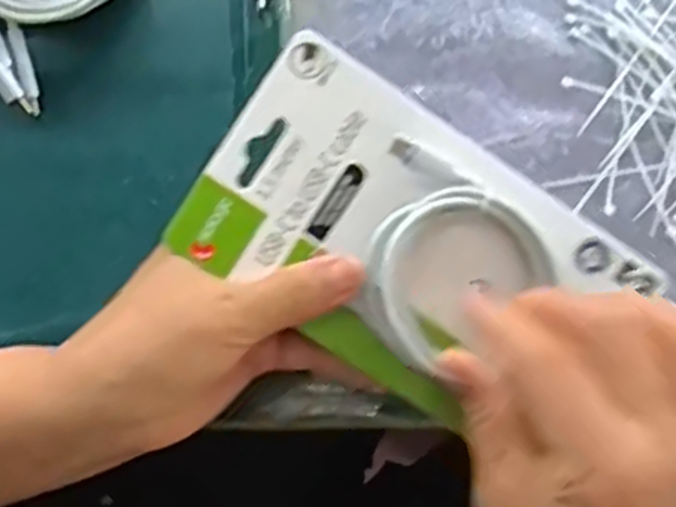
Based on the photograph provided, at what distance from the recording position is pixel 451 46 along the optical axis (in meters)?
0.429

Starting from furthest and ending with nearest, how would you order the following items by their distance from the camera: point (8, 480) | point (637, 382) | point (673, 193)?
point (673, 193)
point (8, 480)
point (637, 382)

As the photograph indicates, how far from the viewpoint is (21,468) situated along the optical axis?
0.336m

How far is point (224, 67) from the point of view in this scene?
0.432 metres

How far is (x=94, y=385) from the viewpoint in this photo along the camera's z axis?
32.1cm

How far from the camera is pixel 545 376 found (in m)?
0.296

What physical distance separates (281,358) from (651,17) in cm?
24.1

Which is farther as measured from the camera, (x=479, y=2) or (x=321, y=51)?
(x=479, y=2)

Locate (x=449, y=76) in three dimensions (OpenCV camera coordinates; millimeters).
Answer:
(54, -86, 426)

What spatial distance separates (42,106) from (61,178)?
3.6 centimetres

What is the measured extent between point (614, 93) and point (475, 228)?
4.77 inches

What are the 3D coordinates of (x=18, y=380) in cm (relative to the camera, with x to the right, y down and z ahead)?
(-11.8, 4.7, 32.7)

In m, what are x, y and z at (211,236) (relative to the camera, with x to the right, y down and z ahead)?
(-0.050, -0.007, 0.346)

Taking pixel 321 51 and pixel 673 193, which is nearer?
pixel 321 51

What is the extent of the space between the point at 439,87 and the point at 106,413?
21.8cm

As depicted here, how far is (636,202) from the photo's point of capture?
15.91 inches

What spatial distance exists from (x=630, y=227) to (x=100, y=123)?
0.844 feet

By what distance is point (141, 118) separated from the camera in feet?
1.421

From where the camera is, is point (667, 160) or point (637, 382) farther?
point (667, 160)

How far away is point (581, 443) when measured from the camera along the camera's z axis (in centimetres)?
28.4

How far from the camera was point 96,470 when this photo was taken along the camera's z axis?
354 millimetres

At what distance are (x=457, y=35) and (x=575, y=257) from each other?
0.135 meters

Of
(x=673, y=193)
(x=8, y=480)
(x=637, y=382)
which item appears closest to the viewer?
(x=637, y=382)
